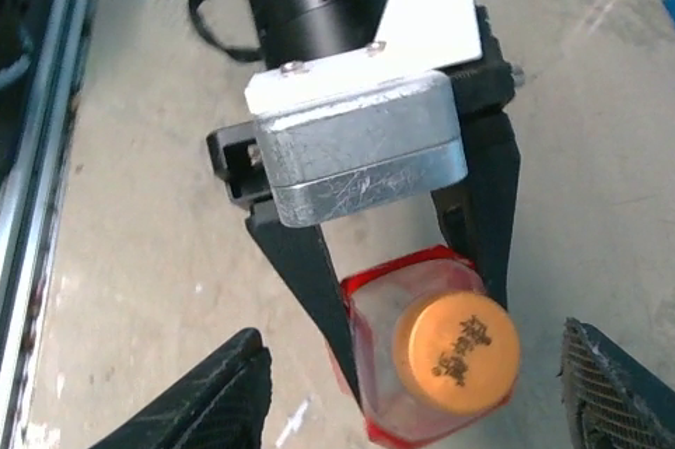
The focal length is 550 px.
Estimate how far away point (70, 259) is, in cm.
36.5
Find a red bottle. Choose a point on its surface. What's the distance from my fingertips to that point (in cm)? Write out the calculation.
Where the fingertips would meet: pixel (416, 354), depth ≈ 9.6 cm
Red bottle: pixel (380, 411), depth ≈ 16.7 cm
Forward = object depth − fingertip depth = 16.7 − 9.6 = 7.1 cm
Right of the fingertips ≈ -1.0 cm
Down from the fingertips ≈ 4.2 cm
Total distance = √(forward² + right² + down²) = √(7.1² + (-1.0)² + 4.2²) = 8.3 cm
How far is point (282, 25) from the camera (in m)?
0.192
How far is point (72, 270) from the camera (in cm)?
36.1
